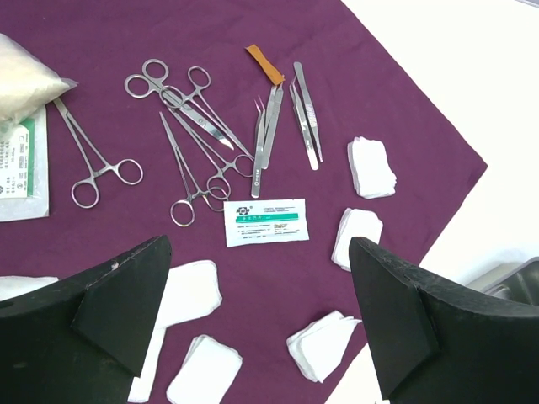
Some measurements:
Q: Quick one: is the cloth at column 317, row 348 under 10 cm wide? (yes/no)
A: yes
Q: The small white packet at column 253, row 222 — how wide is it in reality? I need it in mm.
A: 47 mm
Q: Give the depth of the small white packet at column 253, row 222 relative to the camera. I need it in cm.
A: 36.1 cm
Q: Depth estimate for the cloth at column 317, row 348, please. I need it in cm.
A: 34.3 cm
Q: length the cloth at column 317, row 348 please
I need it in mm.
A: 70 mm
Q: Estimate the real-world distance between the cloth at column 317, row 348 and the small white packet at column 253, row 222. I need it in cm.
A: 14.9 cm
